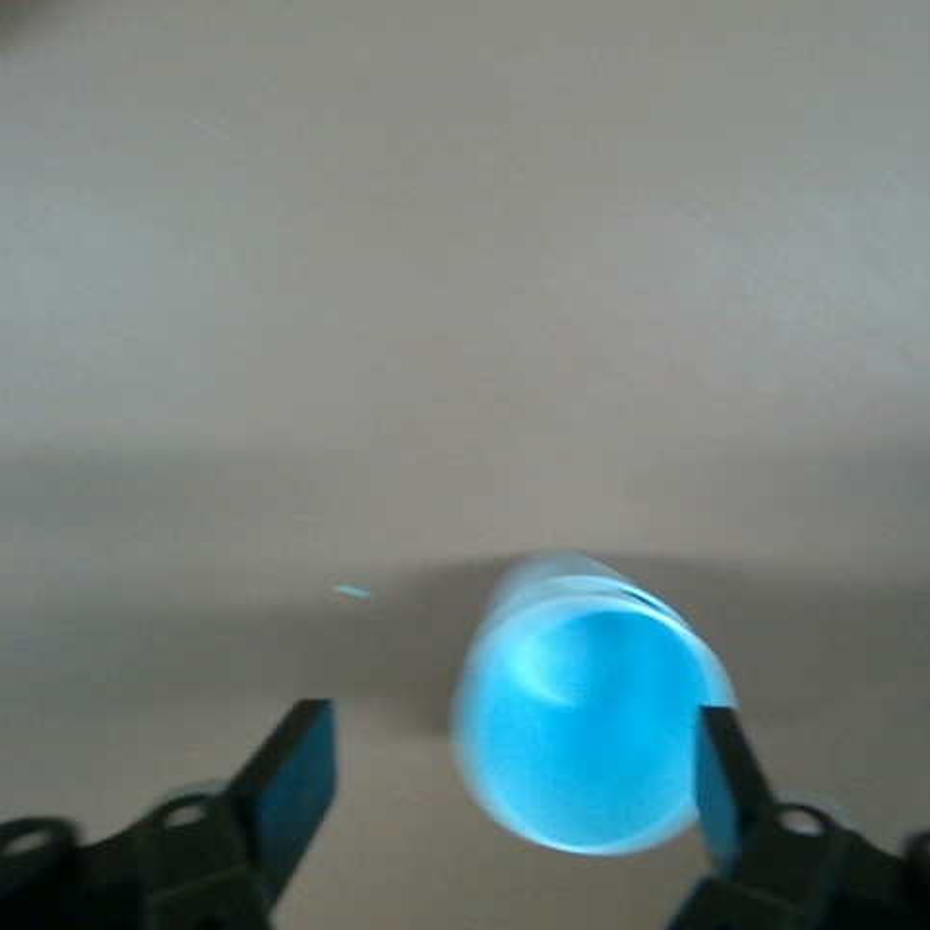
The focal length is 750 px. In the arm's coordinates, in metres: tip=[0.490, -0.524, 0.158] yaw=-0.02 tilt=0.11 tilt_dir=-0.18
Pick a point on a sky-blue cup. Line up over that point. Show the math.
Sky-blue cup: at (588, 679)
Where the gripper would land: (498, 579)
Error right in the image: about 0.036 m
Error up in the image: about -0.040 m
Image right, in the arm's axes = (cos(yaw), sin(yaw)) = (cos(-0.02), sin(-0.02)) = (1.000, -0.020)
Image up, in the arm's axes = (-sin(yaw), cos(yaw)) = (0.020, 1.000)
Move = error right * image right + error up * image up = 0.036 * (1.000, -0.020) + (-0.040) * (0.020, 1.000) = (0.035, -0.041) m
Target = tip + move = (0.490, -0.524) + (0.035, -0.041) = (0.525, -0.565) m
Distance to move = sqrt(0.035^2 + (-0.041)^2) = 0.054 m
Already lined up (within 0.02 m)? 0.054 >= 0.02, so no
